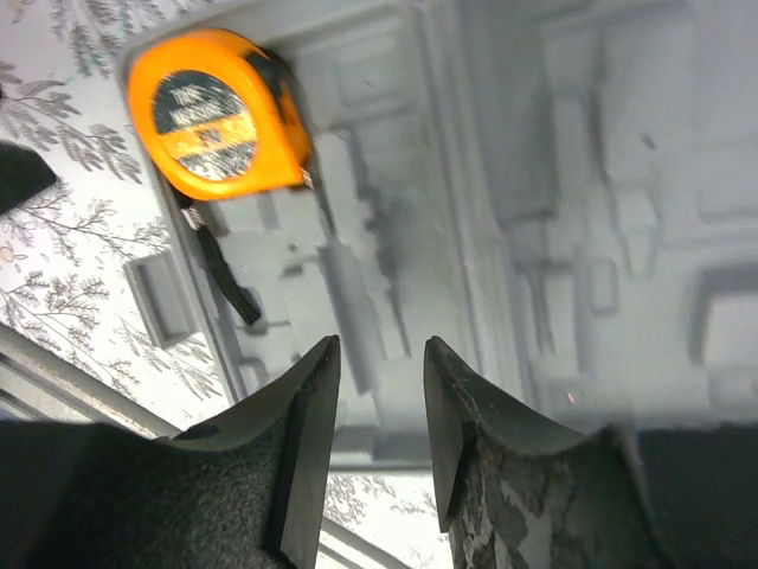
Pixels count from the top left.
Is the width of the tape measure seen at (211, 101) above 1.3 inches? Yes.
